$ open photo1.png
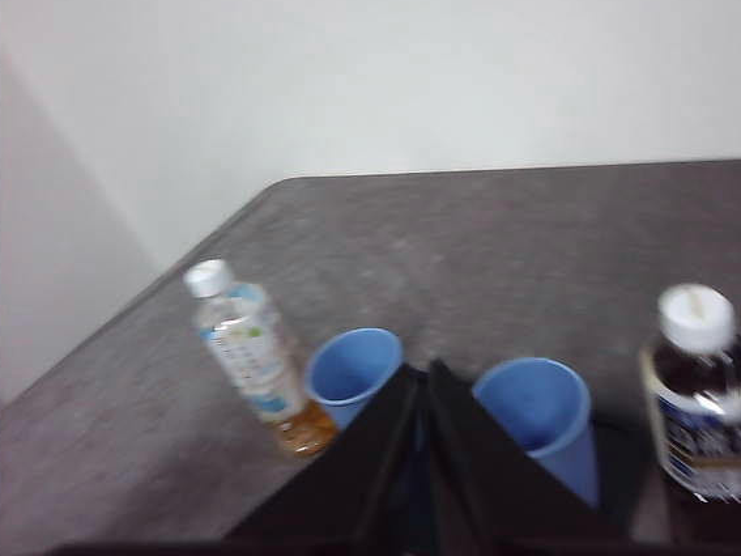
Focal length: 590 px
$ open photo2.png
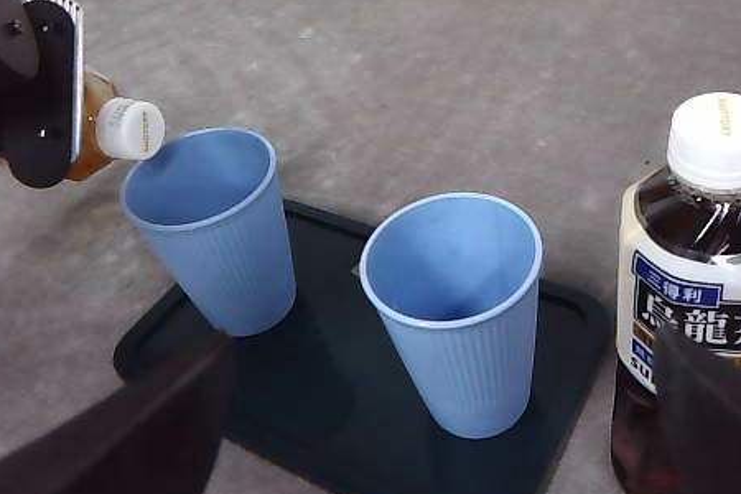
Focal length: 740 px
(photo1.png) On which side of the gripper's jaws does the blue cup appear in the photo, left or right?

Right.

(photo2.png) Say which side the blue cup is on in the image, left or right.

Left.

